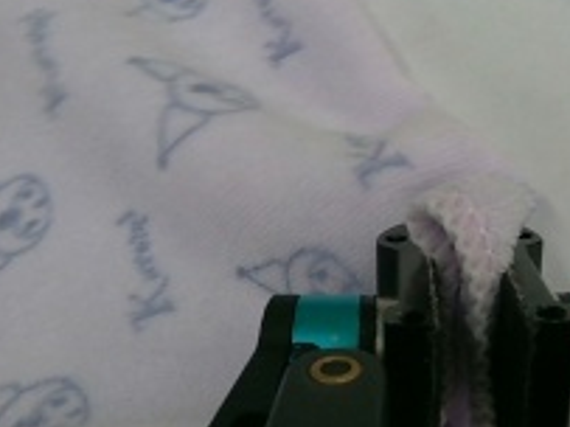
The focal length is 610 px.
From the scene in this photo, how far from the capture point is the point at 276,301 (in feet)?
0.291

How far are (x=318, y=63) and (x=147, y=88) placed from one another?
0.146 feet

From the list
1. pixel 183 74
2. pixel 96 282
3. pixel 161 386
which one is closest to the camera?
pixel 161 386

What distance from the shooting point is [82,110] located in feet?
0.553

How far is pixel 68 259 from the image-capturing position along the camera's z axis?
0.149 meters

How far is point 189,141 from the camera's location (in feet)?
0.494

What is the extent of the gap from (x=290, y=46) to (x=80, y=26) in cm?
6.5

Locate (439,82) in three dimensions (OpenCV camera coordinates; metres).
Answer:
(0.035, -0.029, 0.135)

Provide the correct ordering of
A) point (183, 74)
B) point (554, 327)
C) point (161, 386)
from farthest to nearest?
point (183, 74), point (161, 386), point (554, 327)

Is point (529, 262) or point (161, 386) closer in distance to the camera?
point (529, 262)

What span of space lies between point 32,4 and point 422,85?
0.127m

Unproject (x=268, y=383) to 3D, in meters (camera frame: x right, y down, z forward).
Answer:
(-0.002, 0.022, 0.078)

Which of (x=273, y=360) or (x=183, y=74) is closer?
(x=273, y=360)

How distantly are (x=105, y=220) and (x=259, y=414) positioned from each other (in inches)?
3.51

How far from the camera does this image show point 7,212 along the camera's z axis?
161 millimetres

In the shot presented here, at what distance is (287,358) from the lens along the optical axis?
0.082 meters

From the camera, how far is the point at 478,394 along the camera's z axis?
86mm

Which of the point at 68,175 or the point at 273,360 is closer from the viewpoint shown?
the point at 273,360

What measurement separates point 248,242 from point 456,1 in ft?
0.265

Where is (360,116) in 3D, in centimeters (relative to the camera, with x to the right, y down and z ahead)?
(1.7, -2.1, 13.3)

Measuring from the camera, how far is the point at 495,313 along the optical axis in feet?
0.282

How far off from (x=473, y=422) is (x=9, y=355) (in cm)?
10.2

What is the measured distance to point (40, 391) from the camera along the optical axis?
0.440 feet
